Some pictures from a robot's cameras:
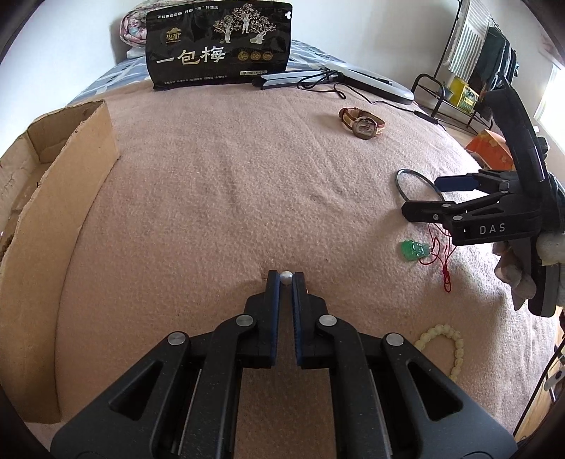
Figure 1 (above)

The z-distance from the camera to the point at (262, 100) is 27.0cm.
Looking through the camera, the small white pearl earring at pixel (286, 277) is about 12.0cm away.
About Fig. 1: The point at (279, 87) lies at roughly 31.1cm from the camera.
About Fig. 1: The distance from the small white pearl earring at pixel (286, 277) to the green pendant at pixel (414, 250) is 10.4cm.
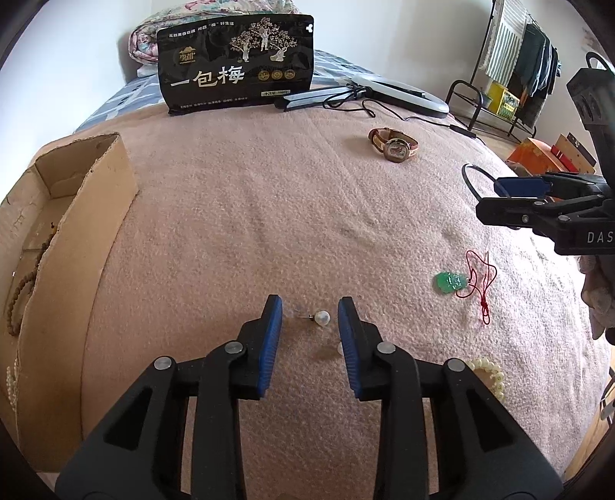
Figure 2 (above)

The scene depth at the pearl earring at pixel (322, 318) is 12.9cm.
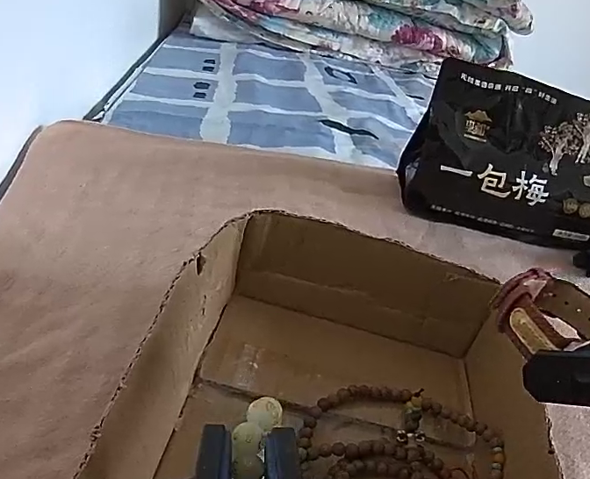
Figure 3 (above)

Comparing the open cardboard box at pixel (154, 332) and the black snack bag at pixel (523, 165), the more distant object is the black snack bag.
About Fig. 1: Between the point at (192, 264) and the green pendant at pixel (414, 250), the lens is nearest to the point at (192, 264).
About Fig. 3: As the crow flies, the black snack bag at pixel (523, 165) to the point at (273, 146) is 26.6cm.
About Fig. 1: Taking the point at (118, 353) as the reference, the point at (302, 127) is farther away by 15.5cm.
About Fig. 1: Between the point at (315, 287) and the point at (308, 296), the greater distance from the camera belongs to the point at (315, 287).
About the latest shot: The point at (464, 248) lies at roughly 46.4cm from the camera.
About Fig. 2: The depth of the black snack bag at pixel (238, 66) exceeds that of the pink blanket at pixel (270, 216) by 8.9cm.
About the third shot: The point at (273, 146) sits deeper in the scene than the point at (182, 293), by 34.5cm.
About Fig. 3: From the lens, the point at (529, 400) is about 23.5cm away.
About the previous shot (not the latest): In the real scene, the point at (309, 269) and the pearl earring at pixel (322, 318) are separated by 3.5cm, point to point.
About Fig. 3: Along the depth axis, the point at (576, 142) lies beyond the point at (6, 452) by 24.8cm.
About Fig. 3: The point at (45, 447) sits 21.8cm from the camera.
